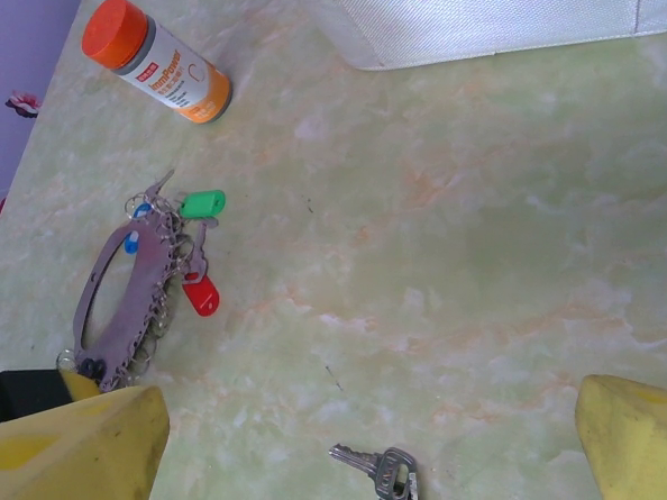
Where would the green tag near column 200, row 205 land, bottom or top, once the image is given a quarter-turn clockwise?
=> top
If pixels are streamed from the bottom row upward, does the red tag near column 203, row 294 arrive after the green tag near column 200, row 205?
=> no
Say the red tag near column 203, row 294 is blown rightward. Does it drift toward the edge or the middle of the image?
=> the middle
Is it true that the red tag near column 203, row 294 is anywhere but the left half of the image?
=> no
Shifting the gripper to the camera's right: is that moving closer to the green tag near column 200, row 205?
=> no
If the photo were rotated 90 degrees clockwise, which would be further left: the red tag near column 203, row 294 or the green tag near column 200, row 205?
=> the red tag
